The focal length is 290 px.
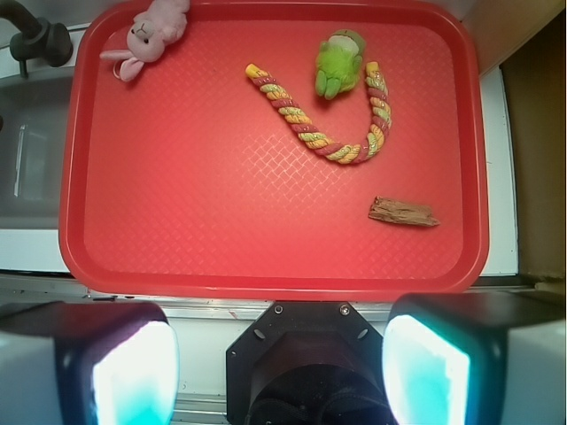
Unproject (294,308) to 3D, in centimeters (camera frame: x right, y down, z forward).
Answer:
(2.3, 8.4, 26.7)

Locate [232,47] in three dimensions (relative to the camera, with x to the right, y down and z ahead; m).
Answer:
(-0.039, -0.180, 0.304)

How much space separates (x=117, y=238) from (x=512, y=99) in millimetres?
444

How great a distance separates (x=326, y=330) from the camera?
0.260 metres

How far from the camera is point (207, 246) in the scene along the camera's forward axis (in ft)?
0.938

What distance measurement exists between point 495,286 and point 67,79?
0.519 metres

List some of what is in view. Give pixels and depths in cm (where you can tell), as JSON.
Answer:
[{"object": "pink plush rabbit", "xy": [145, 34], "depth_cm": 28.2}, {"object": "braided rope toy", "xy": [311, 137]}, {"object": "wood chip", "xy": [402, 212], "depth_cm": 27.3}, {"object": "red tray", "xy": [194, 221], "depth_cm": 28.8}, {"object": "green plush", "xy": [339, 64], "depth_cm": 26.9}]

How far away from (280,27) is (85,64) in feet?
0.707

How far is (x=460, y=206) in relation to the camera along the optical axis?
0.284 metres

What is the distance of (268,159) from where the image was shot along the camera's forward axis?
0.952 feet

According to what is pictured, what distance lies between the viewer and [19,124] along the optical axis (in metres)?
0.311

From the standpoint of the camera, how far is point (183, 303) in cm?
27.9

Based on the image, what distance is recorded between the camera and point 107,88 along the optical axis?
0.305 metres

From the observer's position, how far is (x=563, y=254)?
0.770 feet

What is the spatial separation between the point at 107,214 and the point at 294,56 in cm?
25.3
